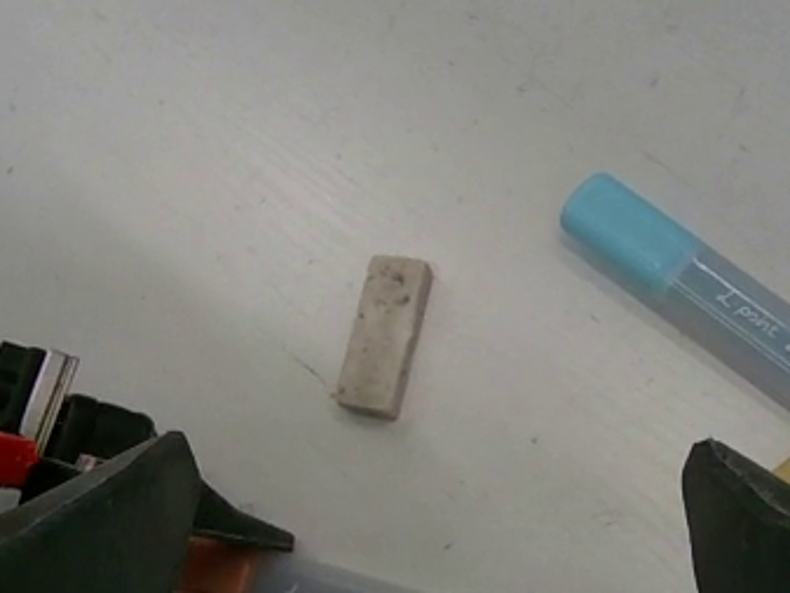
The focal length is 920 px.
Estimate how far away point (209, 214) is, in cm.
35.3
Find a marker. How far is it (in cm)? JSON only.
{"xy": [697, 289], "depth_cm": 28.7}
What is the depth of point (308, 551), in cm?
30.3
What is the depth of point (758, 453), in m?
0.279
